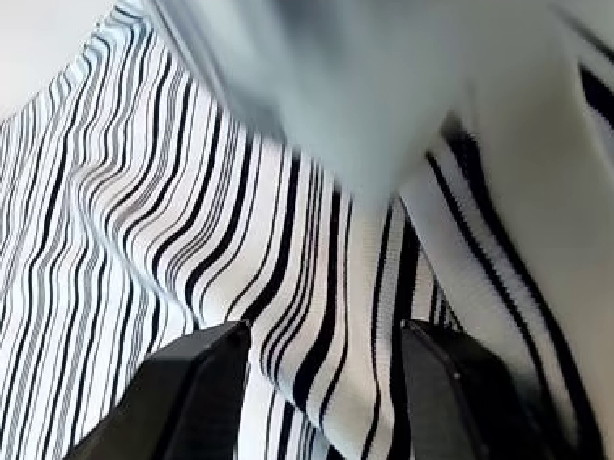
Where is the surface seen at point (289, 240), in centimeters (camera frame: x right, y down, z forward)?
(-0.5, 0.3, 13.3)

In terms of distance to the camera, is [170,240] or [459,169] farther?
[170,240]

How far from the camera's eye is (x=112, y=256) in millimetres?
193

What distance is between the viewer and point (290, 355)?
116 mm

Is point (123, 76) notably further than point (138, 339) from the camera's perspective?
Yes

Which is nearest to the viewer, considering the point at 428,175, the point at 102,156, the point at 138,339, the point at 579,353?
the point at 579,353

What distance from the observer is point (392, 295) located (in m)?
0.102

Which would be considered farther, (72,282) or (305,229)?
(72,282)

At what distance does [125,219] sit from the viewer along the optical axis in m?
0.193

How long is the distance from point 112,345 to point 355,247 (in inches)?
4.20

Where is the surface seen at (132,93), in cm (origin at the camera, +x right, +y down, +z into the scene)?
(-7.7, -5.9, 24.0)

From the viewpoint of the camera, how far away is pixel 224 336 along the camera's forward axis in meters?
0.083

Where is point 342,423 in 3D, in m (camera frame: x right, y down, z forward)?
(0.007, 0.039, 0.095)

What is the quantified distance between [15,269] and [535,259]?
254mm

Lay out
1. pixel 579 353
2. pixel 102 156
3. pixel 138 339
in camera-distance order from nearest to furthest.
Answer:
pixel 579 353, pixel 138 339, pixel 102 156

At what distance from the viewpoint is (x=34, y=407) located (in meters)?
0.192

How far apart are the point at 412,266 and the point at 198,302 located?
0.235ft

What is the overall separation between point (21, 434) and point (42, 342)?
0.122ft

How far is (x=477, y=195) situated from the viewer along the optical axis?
0.091 m

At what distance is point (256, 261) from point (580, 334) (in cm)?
8.7

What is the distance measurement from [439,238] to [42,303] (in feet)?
0.620

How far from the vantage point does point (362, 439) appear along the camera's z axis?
92 millimetres

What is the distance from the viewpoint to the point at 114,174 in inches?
8.59
